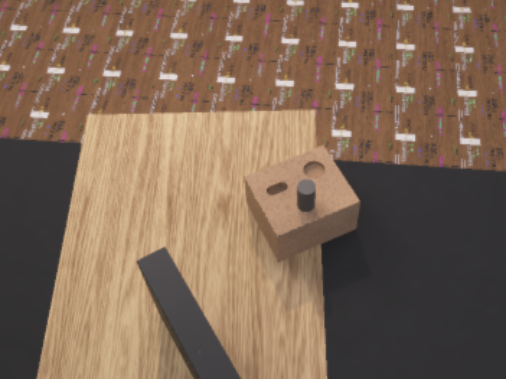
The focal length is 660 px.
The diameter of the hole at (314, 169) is 2 centimeters.
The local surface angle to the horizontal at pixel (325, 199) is 0 degrees.
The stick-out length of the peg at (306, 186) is 3 centimeters.
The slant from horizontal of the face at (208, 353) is 0 degrees.
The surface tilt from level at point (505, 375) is 0 degrees.
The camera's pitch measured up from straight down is 34 degrees.
